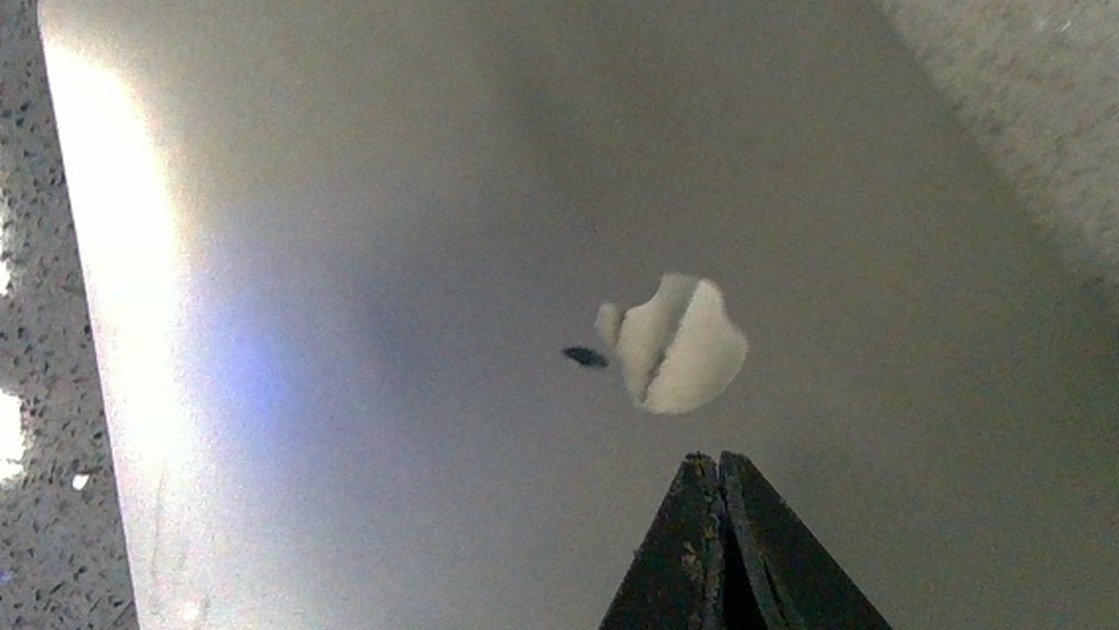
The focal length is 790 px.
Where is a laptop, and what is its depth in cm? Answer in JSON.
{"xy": [383, 154], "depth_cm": 18.2}
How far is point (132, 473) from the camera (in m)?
0.147
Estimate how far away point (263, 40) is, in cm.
19.3
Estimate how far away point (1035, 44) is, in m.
0.244
